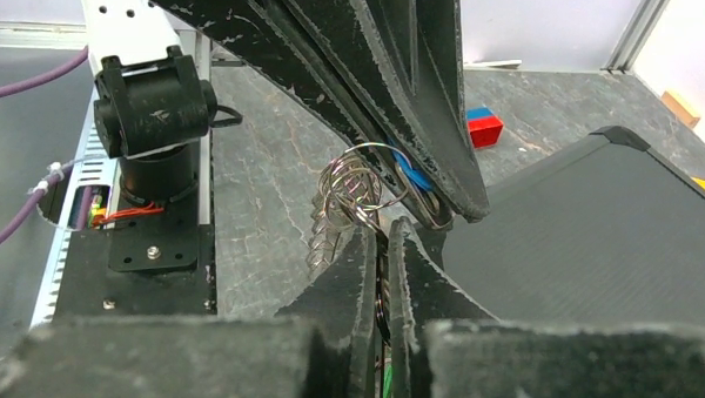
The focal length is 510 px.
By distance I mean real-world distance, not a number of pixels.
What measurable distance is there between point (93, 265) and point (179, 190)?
9.4 cm

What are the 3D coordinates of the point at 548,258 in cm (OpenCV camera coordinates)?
(15.0, 4.6, 38.1)

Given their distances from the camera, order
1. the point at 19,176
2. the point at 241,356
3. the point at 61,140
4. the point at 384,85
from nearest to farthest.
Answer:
1. the point at 241,356
2. the point at 384,85
3. the point at 19,176
4. the point at 61,140

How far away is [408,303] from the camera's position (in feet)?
0.278

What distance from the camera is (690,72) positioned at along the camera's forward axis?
30.17 inches

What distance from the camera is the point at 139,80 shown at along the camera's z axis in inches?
15.34

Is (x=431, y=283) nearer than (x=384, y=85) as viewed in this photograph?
Yes

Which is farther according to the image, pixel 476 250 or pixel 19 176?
pixel 19 176

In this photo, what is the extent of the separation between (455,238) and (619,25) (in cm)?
70.2

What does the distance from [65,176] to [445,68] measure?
47.0cm

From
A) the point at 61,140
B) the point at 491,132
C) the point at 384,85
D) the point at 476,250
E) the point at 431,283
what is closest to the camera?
the point at 431,283

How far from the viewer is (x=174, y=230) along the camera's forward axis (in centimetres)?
46.8

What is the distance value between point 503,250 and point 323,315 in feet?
1.054

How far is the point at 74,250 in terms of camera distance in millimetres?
446

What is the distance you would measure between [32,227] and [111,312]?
12.2cm

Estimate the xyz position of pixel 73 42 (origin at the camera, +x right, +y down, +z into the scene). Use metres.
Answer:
(-0.352, -0.199, 0.658)

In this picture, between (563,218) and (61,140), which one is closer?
(563,218)

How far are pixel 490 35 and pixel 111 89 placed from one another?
24.63 inches

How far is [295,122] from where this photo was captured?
0.615m

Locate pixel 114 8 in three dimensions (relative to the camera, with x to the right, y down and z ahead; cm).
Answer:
(-17.5, -14.1, 38.0)

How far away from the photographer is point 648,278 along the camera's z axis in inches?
15.05

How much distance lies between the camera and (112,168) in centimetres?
52.1

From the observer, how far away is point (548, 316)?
0.346 m
